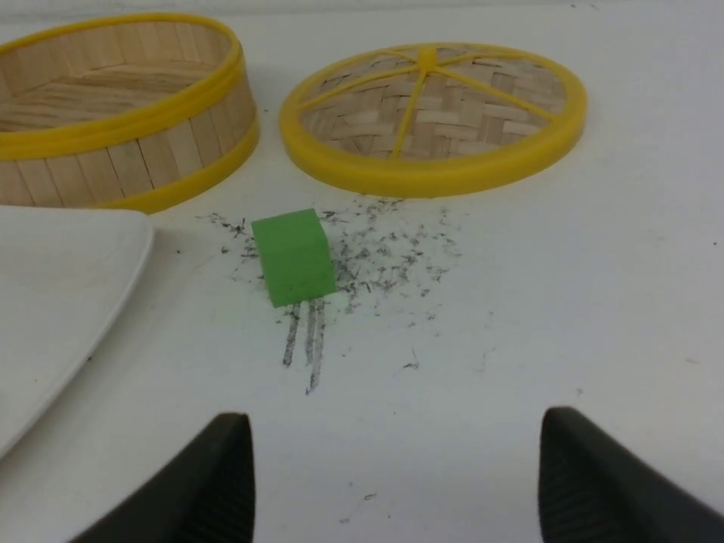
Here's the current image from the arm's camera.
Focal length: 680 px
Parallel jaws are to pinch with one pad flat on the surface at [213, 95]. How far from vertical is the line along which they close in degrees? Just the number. 86
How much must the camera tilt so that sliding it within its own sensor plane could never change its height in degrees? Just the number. 53
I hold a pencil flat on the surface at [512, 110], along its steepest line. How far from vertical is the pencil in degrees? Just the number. 77
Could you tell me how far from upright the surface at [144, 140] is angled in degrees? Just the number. 0
